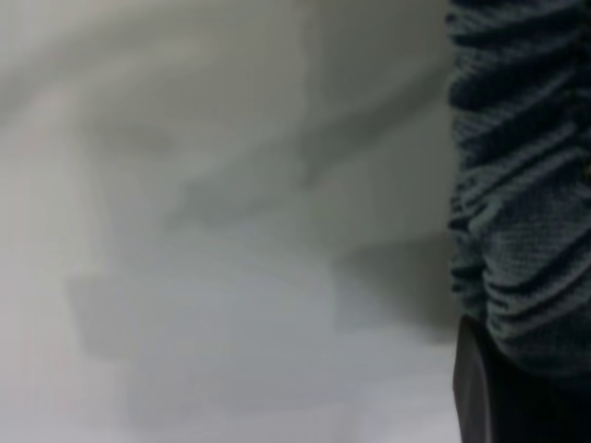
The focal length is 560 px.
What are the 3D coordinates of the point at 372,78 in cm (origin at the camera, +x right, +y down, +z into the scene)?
(1.8, -3.9, 14.7)

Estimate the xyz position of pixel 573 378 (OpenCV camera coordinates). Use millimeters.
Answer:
(47, 26, 99)

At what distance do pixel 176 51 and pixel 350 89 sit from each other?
4.5 cm

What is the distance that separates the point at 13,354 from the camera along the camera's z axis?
16.7 centimetres

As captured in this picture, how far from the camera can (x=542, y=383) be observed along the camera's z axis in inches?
3.90

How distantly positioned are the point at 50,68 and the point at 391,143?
3.47 inches

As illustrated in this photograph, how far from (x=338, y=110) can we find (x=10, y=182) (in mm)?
88

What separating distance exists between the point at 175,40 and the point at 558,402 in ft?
0.374

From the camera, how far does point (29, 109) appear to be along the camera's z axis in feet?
0.468

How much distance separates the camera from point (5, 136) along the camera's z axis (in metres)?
0.145

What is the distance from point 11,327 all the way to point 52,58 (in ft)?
0.254

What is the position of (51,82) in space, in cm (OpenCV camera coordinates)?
(-6.2, -3.6, 14.1)

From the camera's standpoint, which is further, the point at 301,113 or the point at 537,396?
the point at 301,113

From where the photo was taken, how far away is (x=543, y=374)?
0.101m

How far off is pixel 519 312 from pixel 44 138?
120 mm

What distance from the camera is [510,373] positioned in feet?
0.331

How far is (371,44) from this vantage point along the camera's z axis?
5.65 inches

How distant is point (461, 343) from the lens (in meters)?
0.126

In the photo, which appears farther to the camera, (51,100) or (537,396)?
(51,100)

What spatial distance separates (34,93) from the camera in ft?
0.464
